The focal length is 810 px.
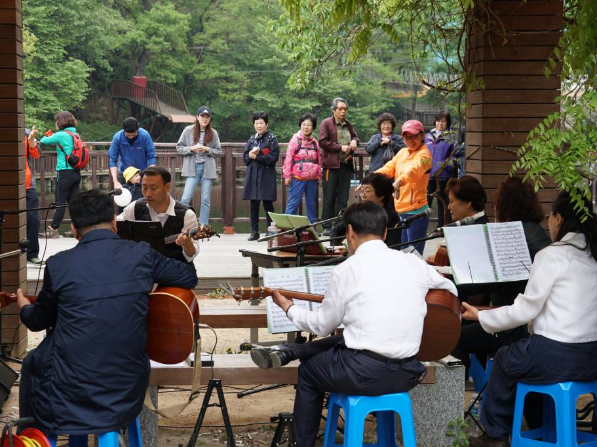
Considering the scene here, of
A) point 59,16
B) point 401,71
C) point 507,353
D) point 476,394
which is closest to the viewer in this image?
point 507,353

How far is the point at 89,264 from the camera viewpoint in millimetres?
3465

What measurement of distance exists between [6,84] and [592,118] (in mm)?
4120

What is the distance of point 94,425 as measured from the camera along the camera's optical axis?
133 inches

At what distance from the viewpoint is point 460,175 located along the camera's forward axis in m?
8.64

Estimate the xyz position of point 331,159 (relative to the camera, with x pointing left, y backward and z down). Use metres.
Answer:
(-0.43, -10.53, -0.84)

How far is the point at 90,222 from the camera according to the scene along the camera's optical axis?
3593mm

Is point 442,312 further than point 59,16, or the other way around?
point 59,16

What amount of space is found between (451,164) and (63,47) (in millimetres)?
26006

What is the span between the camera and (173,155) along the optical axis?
1447 cm

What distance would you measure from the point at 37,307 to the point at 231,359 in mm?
1258

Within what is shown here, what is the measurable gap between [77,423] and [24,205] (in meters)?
3.27

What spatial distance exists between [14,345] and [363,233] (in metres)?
3.51

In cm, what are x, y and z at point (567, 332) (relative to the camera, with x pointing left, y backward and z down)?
(-135, -408, 55)

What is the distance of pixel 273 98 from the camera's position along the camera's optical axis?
34580 millimetres

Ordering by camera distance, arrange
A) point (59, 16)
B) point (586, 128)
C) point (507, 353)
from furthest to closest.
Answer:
point (59, 16) > point (507, 353) > point (586, 128)

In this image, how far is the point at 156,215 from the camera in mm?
5577

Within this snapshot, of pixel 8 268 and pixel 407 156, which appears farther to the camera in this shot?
pixel 407 156

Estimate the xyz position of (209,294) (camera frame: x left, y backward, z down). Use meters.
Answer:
(0.98, -8.84, 0.78)

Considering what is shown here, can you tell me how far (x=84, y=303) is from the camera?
3.40 metres

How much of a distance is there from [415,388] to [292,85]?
486 cm

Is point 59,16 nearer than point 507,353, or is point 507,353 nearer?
point 507,353

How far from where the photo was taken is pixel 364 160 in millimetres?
17607
